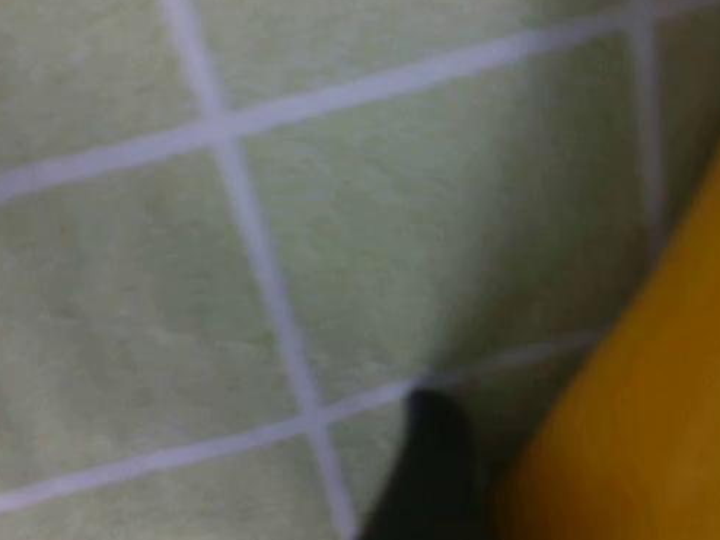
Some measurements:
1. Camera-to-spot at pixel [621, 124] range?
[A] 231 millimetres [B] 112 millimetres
B
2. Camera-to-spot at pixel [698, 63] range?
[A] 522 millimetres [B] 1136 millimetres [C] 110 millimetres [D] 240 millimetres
C
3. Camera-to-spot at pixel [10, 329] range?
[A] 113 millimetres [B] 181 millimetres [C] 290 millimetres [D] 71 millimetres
A
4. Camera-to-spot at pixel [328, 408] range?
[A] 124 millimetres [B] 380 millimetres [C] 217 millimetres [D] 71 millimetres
A
